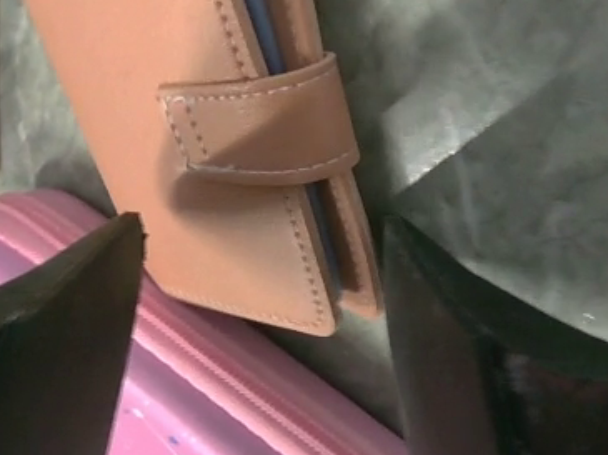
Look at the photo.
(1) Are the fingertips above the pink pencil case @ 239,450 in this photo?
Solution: yes
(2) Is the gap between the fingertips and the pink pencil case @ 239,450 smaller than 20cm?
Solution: yes
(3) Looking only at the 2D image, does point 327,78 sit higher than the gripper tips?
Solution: yes
